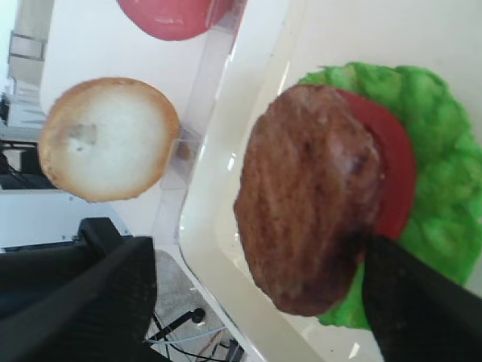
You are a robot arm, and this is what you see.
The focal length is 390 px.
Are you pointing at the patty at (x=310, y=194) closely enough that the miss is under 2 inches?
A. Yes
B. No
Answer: A
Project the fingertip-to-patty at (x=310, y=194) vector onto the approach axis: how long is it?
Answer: 0.4 inches
